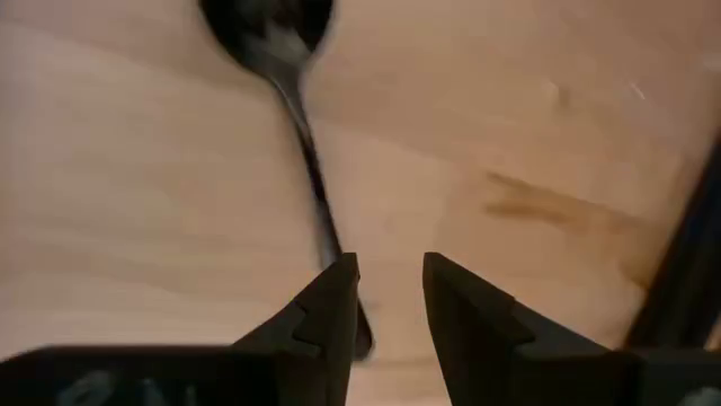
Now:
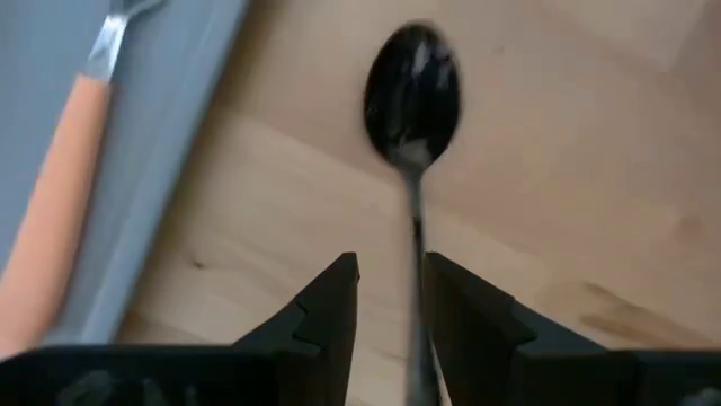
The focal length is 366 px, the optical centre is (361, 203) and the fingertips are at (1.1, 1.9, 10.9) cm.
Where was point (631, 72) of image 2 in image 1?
out of view
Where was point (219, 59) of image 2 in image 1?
out of view
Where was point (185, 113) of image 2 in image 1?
out of view
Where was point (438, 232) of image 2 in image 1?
[329, 146]
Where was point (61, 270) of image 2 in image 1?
out of view
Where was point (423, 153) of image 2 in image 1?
[295, 48]
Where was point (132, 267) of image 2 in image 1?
out of view
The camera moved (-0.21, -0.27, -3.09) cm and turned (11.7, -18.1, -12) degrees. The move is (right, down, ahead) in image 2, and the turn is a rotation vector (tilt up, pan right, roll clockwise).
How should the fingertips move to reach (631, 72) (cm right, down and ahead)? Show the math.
In image 1: out of view, so can't triangulate
Estimated depth ≈ 15.2 cm
Right of the camera ≈ 11.4 cm
Down from the camera ≈ -5.5 cm
Offset = (right, down, depth) - fingertips = (11.4, -5.5, 15.2) - (1.1, 1.9, 10.9) = (10.3, -7.4, 4.3) cm
If I closed now, would that point be between the fingertips? no
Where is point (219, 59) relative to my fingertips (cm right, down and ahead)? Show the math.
In image 1: out of view, so can't triangulate
Estimated depth ≈ 12.2 cm
Right of the camera = (x - centre x) * depth / focal length = (219 - 361) * 12.2 / 366 = -4.7 cm
Down from the camera = (y - centre y) * depth / focal length = (59 - 203) * 12.2 / 366 = -4.8 cm
Offset = (right, down, depth) - fingertips = (-4.7, -4.8, 12.2) - (1.1, 1.9, 10.9) = (-5.8, -6.7, 1.3) cm
If I closed now, would that point be between the fingertips? no
